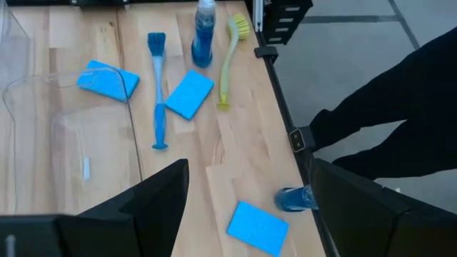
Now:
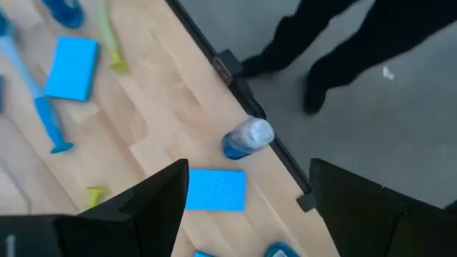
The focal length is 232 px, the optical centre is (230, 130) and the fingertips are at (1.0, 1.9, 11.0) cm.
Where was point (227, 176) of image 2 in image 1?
[272, 221]
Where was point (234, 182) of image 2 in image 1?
[276, 228]
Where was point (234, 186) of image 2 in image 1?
[275, 232]
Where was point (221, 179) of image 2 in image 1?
[269, 222]
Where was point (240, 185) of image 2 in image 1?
[281, 233]
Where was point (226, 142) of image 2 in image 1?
[280, 194]
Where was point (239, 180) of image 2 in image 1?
[281, 229]
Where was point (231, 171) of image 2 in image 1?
[277, 219]
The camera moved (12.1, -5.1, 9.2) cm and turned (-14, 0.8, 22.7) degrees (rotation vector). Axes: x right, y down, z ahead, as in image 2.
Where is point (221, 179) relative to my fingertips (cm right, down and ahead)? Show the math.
In image 1: (269, 222)
Lens distortion: small
Corrected for the turn = (269, 222) rotated by (14, -0.8, -22.7) degrees = (284, 142)
Shift in x = 284 − 221 = 63 px
Pixels from centre = 284 − 230 = 54 px
Depth = (focal length × move right − pixels from centre × move ahead) ÷ shift = (232 × 12.1 − 54 × 9.2) ÷ 63 = (2807.2 − 496.8) ÷ 63 = 2310.4 ÷ 63 = 36.7 cm
Right of the camera = (x − centre x) × depth ÷ focal length = (221 − 230) × 36.7 ÷ 232 = -1.4 cm
Down from the camera = (y − centre y) × depth ÷ focal length = (179 − 130) × 36.7 ÷ 232 = 7.8 cm
Offset = (right, down, depth) − fingertips = (-1.4, 7.8, 36.7) − (1.0, 1.9, 11.0) = (-2.4, 5.9, 25.7) cm
Between the fingers? no
